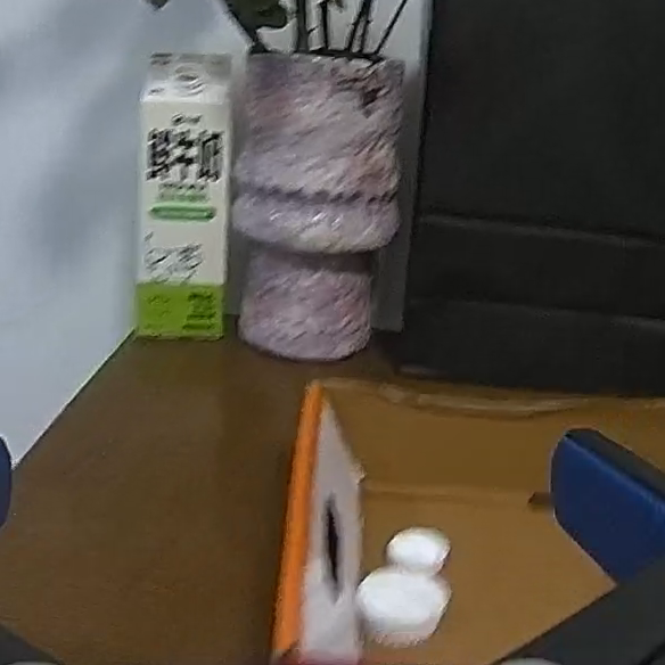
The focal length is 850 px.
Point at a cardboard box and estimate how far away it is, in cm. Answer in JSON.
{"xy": [185, 109], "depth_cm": 66.8}
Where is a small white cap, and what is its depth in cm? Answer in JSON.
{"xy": [400, 602], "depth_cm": 36.1}
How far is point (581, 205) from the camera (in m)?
0.623
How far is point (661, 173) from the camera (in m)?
0.604
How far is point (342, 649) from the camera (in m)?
0.312
